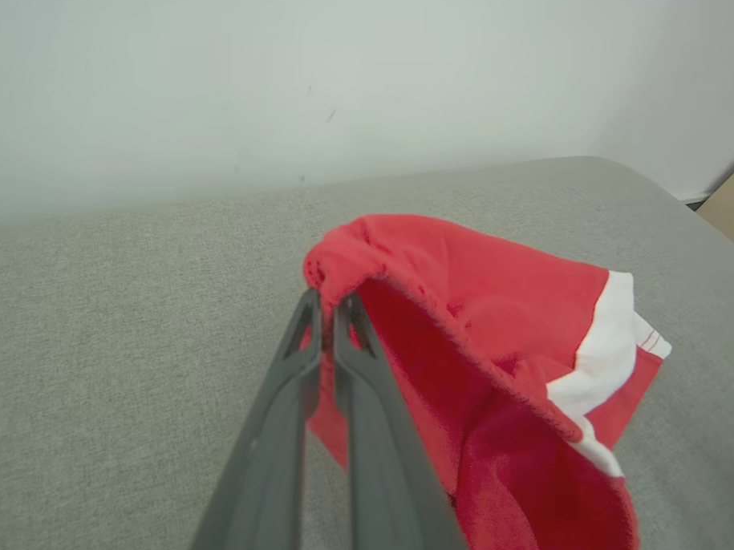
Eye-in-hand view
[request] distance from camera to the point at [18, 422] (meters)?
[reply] 0.173
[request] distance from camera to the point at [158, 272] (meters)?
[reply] 0.254
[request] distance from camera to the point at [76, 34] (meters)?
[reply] 0.299
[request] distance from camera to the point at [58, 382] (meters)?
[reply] 0.190
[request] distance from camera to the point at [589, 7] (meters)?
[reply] 0.535
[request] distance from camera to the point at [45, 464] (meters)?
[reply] 0.165
